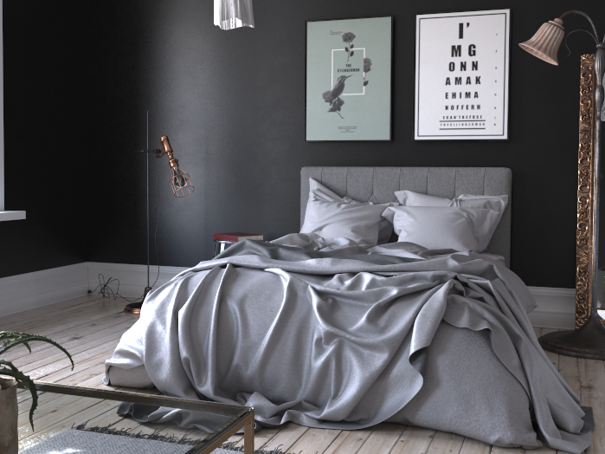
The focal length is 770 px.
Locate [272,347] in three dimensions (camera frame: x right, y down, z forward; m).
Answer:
(-0.16, 0.63, 4.04)

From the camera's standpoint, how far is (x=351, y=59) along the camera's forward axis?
6.68 meters

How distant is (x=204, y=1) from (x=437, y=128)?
98.9 inches

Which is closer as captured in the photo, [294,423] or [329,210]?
[294,423]

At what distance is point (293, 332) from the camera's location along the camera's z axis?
407 cm

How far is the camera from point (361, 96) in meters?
6.67

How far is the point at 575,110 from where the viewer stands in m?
6.18

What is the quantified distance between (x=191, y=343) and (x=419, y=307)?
4.00 feet

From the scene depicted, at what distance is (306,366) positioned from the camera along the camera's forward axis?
4.02m

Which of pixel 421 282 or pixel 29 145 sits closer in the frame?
pixel 421 282

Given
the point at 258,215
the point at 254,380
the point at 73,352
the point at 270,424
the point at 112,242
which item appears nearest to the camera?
the point at 270,424

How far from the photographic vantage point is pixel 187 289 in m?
4.41

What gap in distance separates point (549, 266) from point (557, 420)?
8.88 ft

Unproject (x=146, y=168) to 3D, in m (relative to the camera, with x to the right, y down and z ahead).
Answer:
(-1.52, -0.57, 7.45)

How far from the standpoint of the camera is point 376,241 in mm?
6159

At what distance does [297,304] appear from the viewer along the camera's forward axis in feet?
13.6

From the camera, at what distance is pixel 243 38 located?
23.1 feet

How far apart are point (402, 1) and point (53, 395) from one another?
5.13 meters

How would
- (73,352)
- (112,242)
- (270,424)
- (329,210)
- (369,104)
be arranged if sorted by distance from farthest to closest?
1. (112,242)
2. (369,104)
3. (329,210)
4. (73,352)
5. (270,424)

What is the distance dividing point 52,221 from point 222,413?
5.43 metres

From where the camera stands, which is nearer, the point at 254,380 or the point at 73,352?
the point at 254,380

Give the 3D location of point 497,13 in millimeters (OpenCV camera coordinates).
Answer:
(1586, -1740, 6267)

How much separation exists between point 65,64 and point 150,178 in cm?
135
